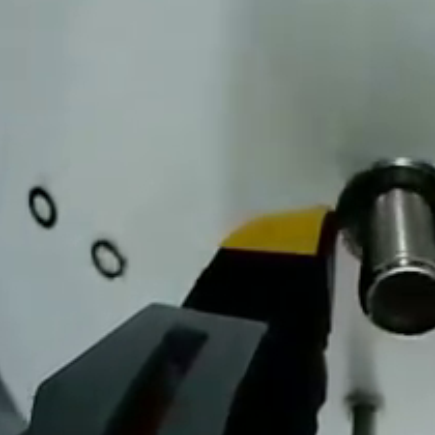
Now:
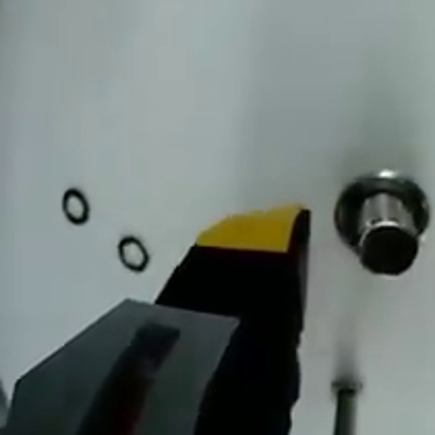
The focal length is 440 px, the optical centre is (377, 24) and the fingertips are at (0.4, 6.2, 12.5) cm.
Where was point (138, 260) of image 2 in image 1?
[113, 265]
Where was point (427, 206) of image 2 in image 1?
out of view
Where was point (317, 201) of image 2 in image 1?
[329, 199]
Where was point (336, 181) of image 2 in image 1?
[341, 175]
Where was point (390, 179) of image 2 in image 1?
[406, 168]
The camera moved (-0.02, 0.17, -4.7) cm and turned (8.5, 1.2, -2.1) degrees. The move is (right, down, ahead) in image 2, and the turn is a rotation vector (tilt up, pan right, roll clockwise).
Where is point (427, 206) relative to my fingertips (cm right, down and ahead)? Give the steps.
Match in image 1: out of view, so can't triangulate
Depth by eye ≈ 16.6 cm
Right of the camera ≈ 2.0 cm
Down from the camera ≈ 7.3 cm
Offset = (right, down, depth) - fingertips = (2.0, 7.3, 16.6) - (0.4, 6.2, 12.5) = (1.6, 1.1, 4.1) cm
Between the fingers? no
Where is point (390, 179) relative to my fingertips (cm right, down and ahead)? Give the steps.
Match in image 1: (406, 168)
Lens distortion: small
With the camera's turn undone = (406, 168) rotated by (-8.5, -1.2, 2.1) degrees = (391, 245)
Disparity in y = 245 - 179 = 66 px
Pixels from centre = 245 - 24 = 221 px
Depth = (focal length × move down - pixels from centre × move ahead) / disparity = (440 × 0.17 - 221 × (-4.7)) / 66 = (74.8 - (-1038.7)) / 66 = 1113.5 / 66 = 16.9 cm
Right of the camera ≈ 0.5 cm
Down from the camera ≈ 6.2 cm
Offset = (right, down, depth) - fingertips = (0.5, 6.2, 16.9) - (0.4, 6.2, 12.5) = (0.1, 0.0, 4.4) cm
Between the fingers? no
